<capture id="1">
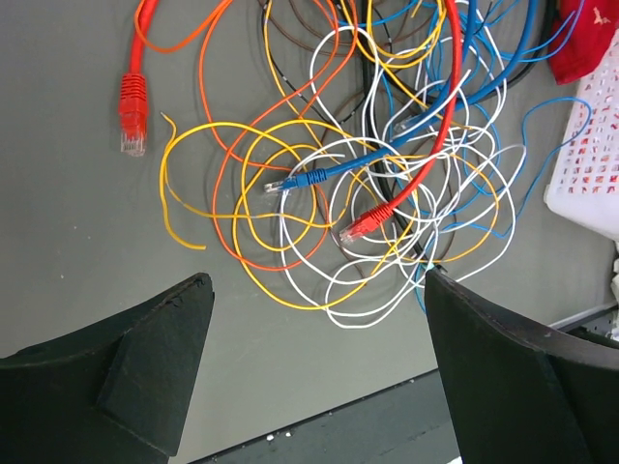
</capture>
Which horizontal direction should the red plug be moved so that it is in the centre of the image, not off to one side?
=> right
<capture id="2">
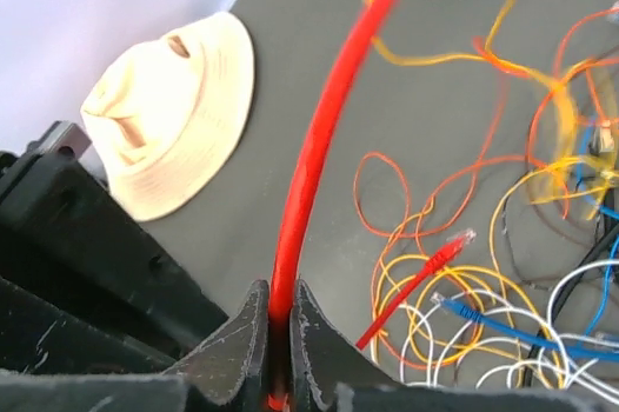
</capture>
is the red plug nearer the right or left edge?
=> right
